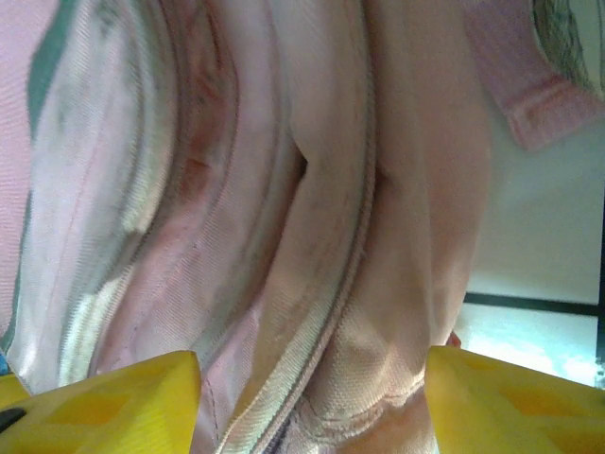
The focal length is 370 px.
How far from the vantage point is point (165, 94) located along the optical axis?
8.8 centimetres

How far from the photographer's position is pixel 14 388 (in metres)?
0.213

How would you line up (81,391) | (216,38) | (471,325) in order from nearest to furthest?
(81,391) → (216,38) → (471,325)

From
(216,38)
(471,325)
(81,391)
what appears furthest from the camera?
(471,325)

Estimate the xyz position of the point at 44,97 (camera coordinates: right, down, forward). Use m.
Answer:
(-0.072, -0.037, 0.104)

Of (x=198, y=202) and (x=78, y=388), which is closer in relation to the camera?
(x=78, y=388)

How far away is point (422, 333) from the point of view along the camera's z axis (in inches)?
3.60

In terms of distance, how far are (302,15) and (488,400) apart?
82 millimetres

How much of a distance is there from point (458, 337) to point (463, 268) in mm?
32

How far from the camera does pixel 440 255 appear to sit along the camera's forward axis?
0.101 m

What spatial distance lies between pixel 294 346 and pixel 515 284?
2.83 inches

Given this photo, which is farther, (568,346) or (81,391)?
(568,346)

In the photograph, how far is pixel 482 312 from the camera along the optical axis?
0.385ft

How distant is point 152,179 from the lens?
9.5 centimetres

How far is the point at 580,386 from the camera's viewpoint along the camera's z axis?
68mm

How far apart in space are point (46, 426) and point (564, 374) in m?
0.129

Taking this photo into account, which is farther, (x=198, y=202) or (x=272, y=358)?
(x=198, y=202)

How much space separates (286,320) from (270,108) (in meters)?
0.049

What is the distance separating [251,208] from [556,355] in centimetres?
9.8

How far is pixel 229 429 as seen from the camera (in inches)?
3.38

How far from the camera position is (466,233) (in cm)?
10.3

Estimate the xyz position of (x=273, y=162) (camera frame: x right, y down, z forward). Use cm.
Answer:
(-0.7, -1.6, 8.8)

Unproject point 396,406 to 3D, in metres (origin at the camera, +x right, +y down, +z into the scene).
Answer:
(0.025, 0.046, 0.097)

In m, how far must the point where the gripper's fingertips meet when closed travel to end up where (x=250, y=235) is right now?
0.037

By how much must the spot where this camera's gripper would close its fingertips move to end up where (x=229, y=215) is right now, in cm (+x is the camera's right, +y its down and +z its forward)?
(-2.1, -3.9, 0.6)

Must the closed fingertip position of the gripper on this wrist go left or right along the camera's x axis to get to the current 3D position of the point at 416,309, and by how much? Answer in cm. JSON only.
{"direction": "right", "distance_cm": 2.5}

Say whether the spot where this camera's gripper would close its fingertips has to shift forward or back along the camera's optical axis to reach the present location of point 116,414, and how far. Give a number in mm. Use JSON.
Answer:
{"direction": "back", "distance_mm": 29}
